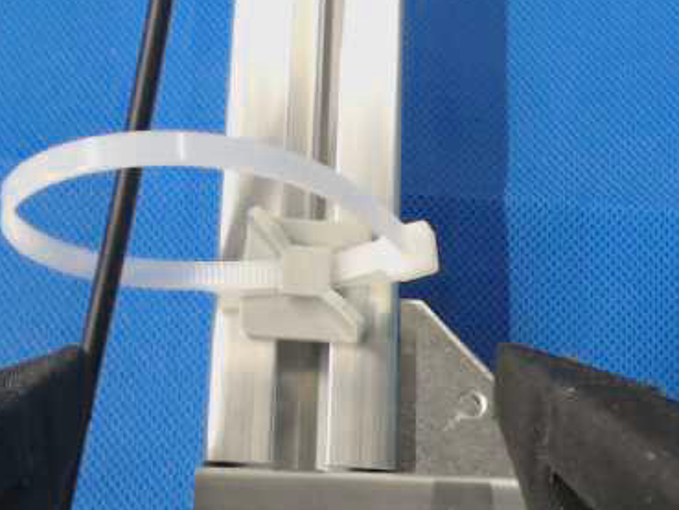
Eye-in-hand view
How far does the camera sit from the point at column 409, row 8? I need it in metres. around 0.24 metres
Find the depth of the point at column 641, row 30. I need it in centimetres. around 24 centimetres
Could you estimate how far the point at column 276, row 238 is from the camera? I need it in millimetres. around 185 millimetres
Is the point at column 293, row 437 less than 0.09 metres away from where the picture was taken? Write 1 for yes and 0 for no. 0
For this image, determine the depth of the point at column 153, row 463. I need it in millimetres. around 207 millimetres
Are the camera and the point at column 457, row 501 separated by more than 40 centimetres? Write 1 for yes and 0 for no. 0
